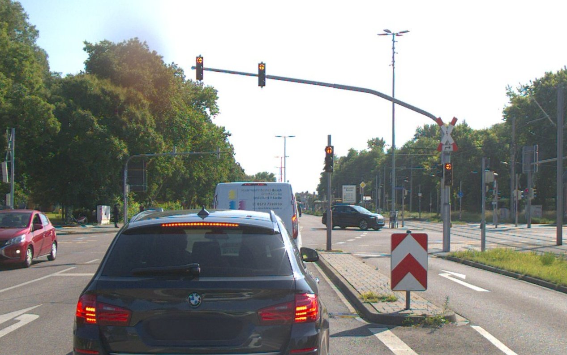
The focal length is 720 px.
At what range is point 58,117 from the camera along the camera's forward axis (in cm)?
5533

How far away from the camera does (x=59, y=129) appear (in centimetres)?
5311

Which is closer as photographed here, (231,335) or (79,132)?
(231,335)

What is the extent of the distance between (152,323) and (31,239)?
15.9m

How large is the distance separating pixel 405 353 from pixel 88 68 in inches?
2495

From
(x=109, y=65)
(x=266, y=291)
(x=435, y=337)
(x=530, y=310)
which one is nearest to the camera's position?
(x=266, y=291)

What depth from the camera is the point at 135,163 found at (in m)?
64.1

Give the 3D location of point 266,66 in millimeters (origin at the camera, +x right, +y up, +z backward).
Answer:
(-623, 3910, -26851)

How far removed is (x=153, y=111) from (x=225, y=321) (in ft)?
206

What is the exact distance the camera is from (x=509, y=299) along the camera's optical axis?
12161 millimetres

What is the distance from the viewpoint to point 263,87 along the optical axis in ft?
88.2

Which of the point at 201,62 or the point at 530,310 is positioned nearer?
the point at 530,310

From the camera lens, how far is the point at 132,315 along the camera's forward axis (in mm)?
4509

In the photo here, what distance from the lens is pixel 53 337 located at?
8.47m

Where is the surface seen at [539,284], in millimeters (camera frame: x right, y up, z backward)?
(5327, -2128, -15043)

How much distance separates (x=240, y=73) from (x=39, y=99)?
29.8 m

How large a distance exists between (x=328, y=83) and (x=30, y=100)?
3205 cm

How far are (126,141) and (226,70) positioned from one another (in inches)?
1381

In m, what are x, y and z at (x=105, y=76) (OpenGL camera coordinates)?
(-16.03, 8.60, -64.99)

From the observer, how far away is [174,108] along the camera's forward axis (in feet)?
224

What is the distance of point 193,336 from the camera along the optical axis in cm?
446

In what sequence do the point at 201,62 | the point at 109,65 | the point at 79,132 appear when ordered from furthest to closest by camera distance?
the point at 109,65, the point at 79,132, the point at 201,62

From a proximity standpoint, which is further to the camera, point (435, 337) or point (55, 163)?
point (55, 163)
